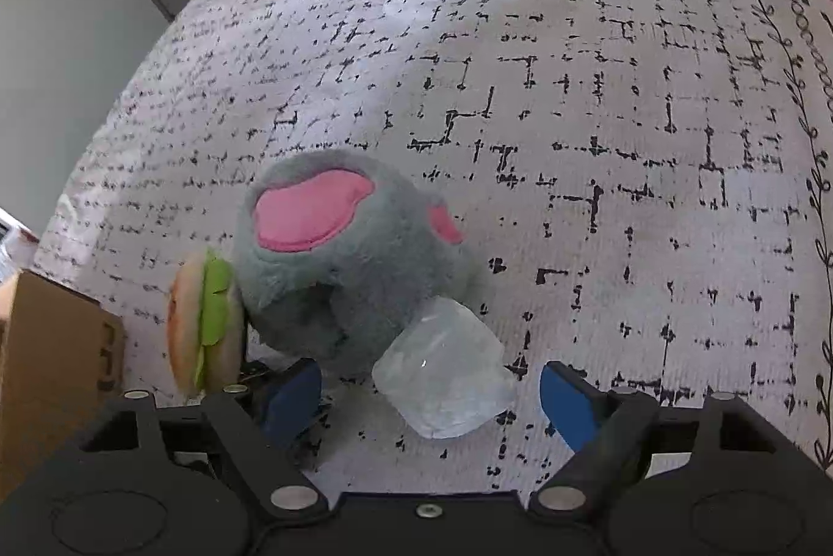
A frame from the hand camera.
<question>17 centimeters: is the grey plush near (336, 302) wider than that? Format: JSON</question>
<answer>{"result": false}</answer>
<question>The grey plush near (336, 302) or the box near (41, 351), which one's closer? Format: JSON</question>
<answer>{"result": "grey plush"}</answer>
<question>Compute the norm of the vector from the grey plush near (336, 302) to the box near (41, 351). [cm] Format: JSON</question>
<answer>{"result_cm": 21.3}</answer>
